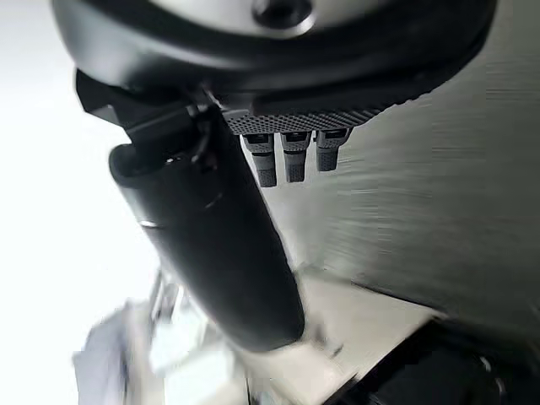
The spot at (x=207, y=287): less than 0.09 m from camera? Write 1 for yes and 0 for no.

1

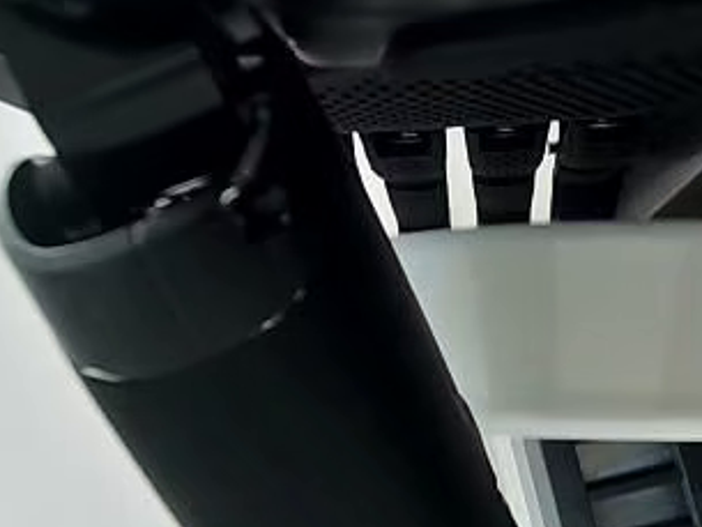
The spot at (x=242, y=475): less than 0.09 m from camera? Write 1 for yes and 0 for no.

1

